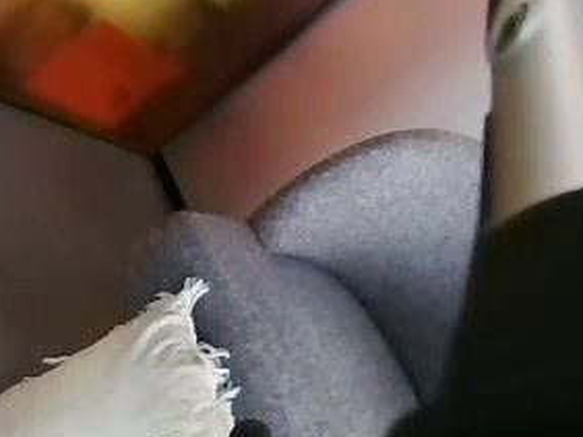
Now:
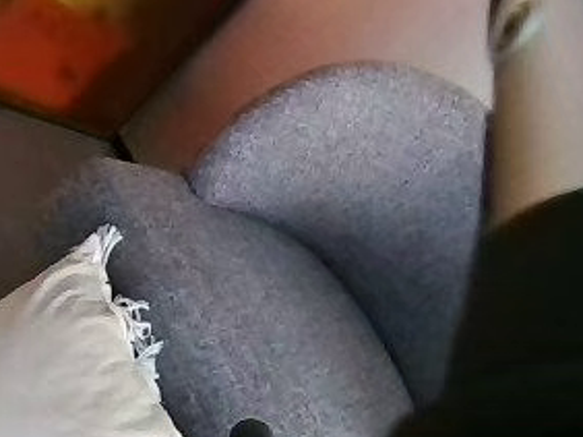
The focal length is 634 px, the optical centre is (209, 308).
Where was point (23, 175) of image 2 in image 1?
[78, 193]
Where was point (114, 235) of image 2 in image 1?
[201, 287]
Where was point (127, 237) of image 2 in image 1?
[212, 289]
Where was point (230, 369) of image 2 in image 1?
[298, 417]
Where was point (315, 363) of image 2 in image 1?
[362, 408]
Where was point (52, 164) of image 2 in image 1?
[102, 182]
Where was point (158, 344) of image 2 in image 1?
[235, 390]
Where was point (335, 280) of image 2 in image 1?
[369, 320]
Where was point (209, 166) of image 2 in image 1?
[276, 220]
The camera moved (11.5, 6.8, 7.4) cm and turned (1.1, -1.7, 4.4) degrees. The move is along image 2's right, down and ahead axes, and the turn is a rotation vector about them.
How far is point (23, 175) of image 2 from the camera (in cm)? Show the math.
In image 1: (78, 193)
Lens distortion: small
Corrected for the turn = (78, 193) rotated by (-1.1, 1.7, -4.4) degrees = (90, 216)
Disparity in x = 90 − 23 = 67 px
Pixels from centre = 90 − 209 = -119 px
Depth = (focal length × move right − pixels from centre × move ahead) ÷ disparity = (634 × 11.5 − (-119) × 7.4) ÷ 67 = (7291 − (-880.6)) ÷ 67 = 8171.6 ÷ 67 = 122.0 cm
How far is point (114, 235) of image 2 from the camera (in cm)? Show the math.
In image 1: (201, 287)
Lens distortion: small
Corrected for the turn = (201, 287) rotated by (-1.1, 1.7, -4.4) degrees = (219, 299)
Disparity in x = 219 − 114 = 105 px
Pixels from centre = 219 − 209 = 10 px
Depth = (focal length × move right − pixels from centre × move ahead) ÷ disparity = (634 × 11.5 − 10 × 7.4) ÷ 105 = (7291 − 74) ÷ 105 = 7217 ÷ 105 = 68.7 cm
